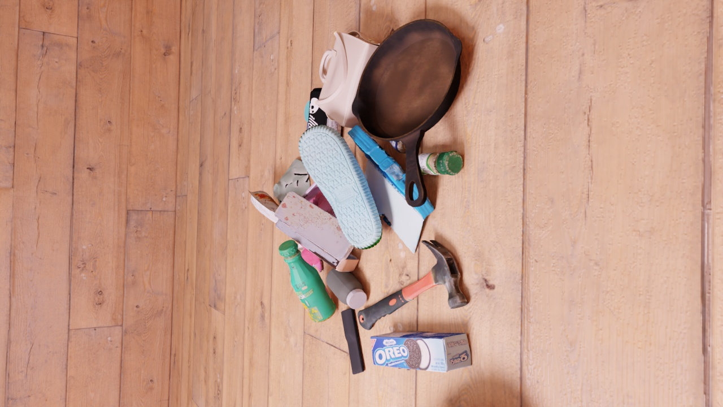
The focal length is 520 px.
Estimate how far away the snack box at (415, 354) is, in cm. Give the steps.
Edges: (371, 352), (470, 352)
True size ≈ 17.8 cm
Size in the image = 470 - 371 = 99 px
Distance = focal length · true size / size in the image = 520 · 17.8 / 99 = 93.5 cm
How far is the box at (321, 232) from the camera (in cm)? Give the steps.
Edges: (279, 204), (358, 260)
True size ≈ 22.1 cm
Size in the image = √((358 - 279)² + (260 - 204)²) = 97 px
Distance = focal length · true size / size in the image = 520 · 22.1 / 97 = 118.5 cm
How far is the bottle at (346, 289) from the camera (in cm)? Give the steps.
Edges: (331, 269), (362, 306)
True size ≈ 10.8 cm
Size in the image = √((362 - 331)² + (306 - 269)²) = 48 px
Distance = focal length · true size / size in the image = 520 · 10.8 / 48 = 117.0 cm
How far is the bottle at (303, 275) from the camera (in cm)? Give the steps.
Edges: (283, 242), (326, 320)
True size ≈ 20.6 cm
Size in the image = √((326 - 283)² + (320 - 242)²) = 89 px
Distance = focal length · true size / size in the image = 520 · 20.6 / 89 = 120.4 cm
